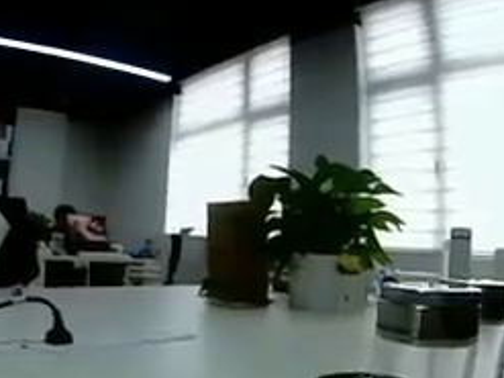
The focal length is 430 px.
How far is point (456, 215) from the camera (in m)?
2.214
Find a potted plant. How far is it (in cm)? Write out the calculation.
Position in the image: (325, 215)
Opposite edges: (267, 253), (392, 214)
Size in pixels = sqrt((392 - 267)^2 + (253 - 214)^2) = 131 px
Actual size: about 31.6 cm
Depth = focal length * actual size / size in pixels = 430 * 31.6 / 131 = 103.7 cm
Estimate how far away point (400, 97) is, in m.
2.504
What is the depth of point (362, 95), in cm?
272.7
